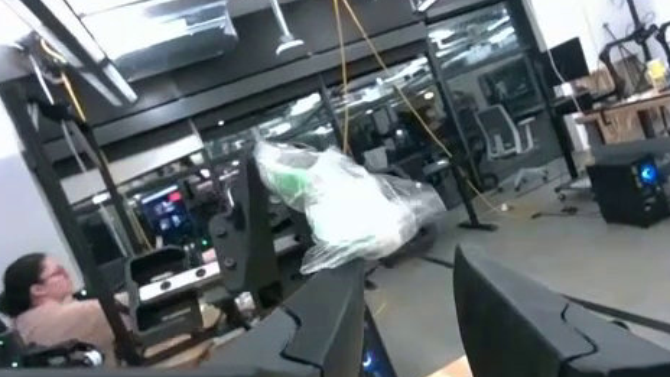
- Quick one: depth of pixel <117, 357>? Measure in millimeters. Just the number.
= 1743
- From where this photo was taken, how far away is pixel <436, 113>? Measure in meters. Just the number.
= 4.931
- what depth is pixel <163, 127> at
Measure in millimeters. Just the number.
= 4717
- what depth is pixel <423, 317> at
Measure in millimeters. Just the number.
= 3232
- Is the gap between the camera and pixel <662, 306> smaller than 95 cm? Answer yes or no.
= No
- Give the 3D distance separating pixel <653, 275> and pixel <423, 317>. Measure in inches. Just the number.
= 56.8
